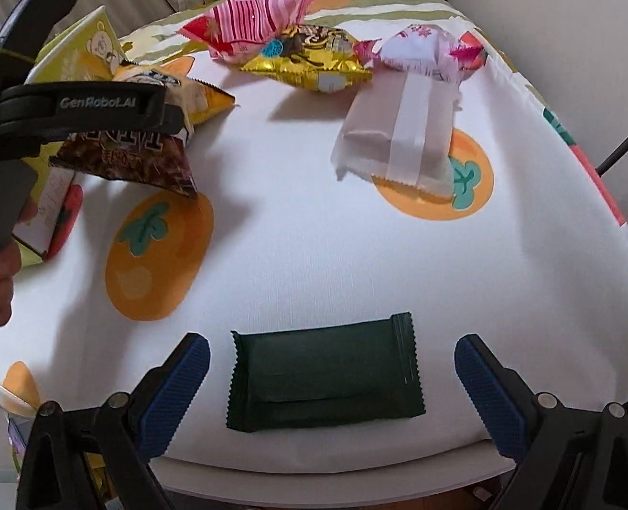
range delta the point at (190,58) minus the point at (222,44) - 4 inches
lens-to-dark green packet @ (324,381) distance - 5 inches
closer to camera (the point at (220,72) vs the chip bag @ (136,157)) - the chip bag @ (136,157)
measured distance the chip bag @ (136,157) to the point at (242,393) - 6 inches
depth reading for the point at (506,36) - 23 inches
